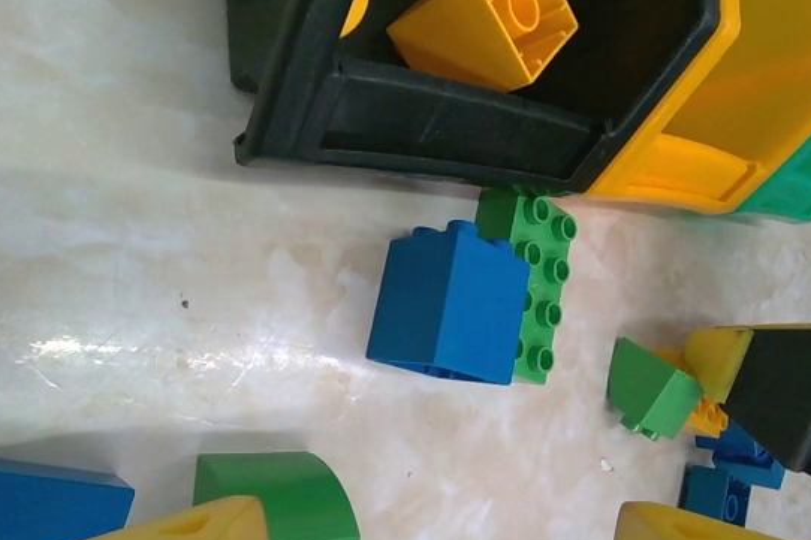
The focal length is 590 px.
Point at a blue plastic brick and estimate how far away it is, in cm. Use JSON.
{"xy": [448, 317], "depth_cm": 16.0}
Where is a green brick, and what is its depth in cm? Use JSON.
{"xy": [311, 522], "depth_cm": 13.8}
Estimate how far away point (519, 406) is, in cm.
22.6
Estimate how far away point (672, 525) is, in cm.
8.0
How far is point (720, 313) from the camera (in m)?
0.346
